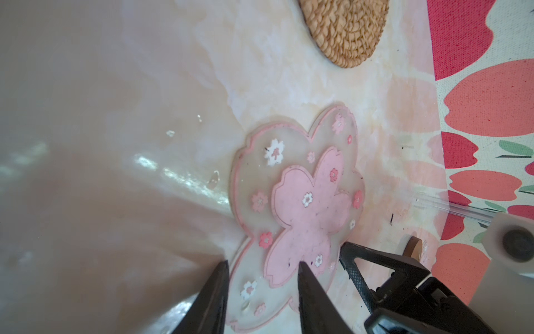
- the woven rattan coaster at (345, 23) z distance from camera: 0.118 metres
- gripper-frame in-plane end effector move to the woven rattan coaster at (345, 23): right 0.052 metres; up 0.109 metres
